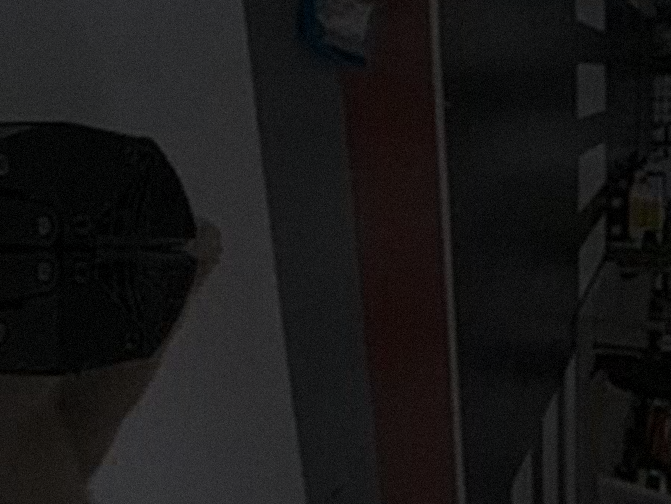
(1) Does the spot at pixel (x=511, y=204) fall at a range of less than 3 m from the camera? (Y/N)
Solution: N
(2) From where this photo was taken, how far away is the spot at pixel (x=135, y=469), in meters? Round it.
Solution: 0.4 m
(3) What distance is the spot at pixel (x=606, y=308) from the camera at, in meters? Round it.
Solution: 7.5 m
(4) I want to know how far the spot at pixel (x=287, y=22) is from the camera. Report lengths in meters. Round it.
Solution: 1.9 m
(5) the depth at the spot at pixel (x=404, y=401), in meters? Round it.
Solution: 2.7 m
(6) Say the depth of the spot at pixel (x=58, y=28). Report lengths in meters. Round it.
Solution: 0.4 m
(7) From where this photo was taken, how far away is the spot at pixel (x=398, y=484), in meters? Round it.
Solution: 2.7 m
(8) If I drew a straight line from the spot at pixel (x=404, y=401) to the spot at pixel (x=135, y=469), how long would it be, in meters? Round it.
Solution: 2.4 m
